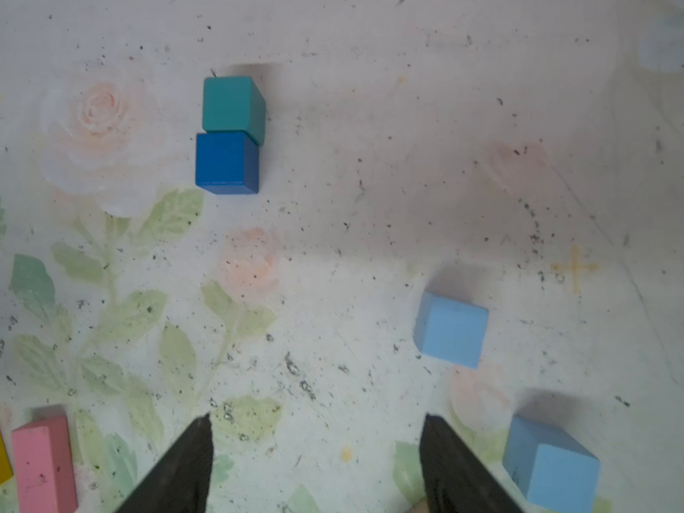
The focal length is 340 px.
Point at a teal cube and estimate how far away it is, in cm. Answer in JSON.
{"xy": [231, 103], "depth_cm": 19.8}
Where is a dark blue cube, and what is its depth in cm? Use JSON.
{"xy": [226, 164], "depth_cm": 19.7}
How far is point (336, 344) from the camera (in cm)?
21.5
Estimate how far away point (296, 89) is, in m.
0.225
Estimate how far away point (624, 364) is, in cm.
19.4
